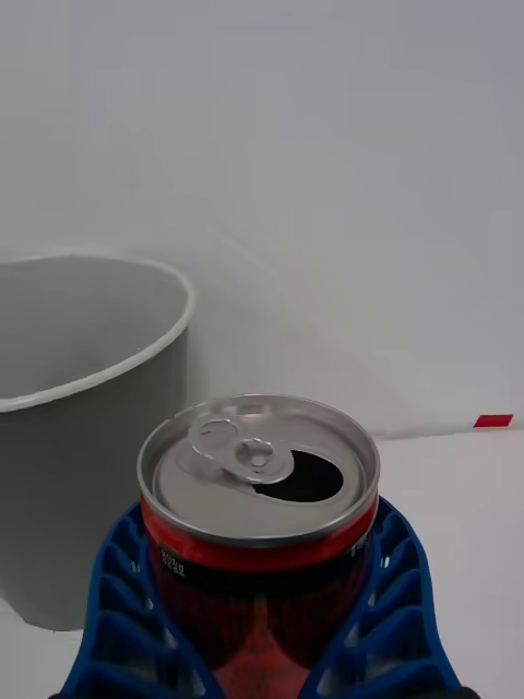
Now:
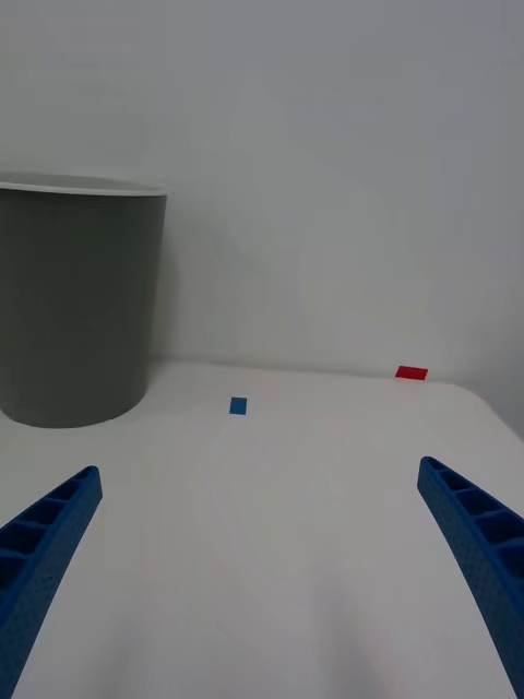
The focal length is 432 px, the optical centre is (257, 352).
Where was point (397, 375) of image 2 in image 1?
[478, 424]
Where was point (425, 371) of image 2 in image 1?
[508, 417]
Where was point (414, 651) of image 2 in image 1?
out of view
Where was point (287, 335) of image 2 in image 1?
[343, 405]
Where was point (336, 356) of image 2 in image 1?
[403, 418]
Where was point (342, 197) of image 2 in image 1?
[412, 236]
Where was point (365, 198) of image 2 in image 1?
[442, 233]
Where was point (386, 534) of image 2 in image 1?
out of view
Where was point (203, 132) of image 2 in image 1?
[215, 175]
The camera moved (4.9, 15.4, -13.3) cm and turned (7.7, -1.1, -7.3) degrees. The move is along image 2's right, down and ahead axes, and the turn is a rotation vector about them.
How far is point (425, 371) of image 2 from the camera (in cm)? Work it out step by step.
Same point in image 1: (508, 417)
Lens distortion: small
Without the rotation = (508, 417) rotated by (-7.7, 1.1, 7.3) degrees = (514, 513)
Shift in y = 513 − 371 = 142 px
Pixels from centre = 513 − 352 = 161 px
Depth = (focal length × move down − pixels from centre × move ahead) ÷ shift = (432 × 15.4 − 161 × (-13.3)) ÷ 142 = (6652.8 − (-2141.3)) ÷ 142 = 8794.1 ÷ 142 = 61.9 cm
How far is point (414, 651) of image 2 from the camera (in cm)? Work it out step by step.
Same point in image 1: out of view, so can't triangulate
Depth by eye ≈ 25.3 cm
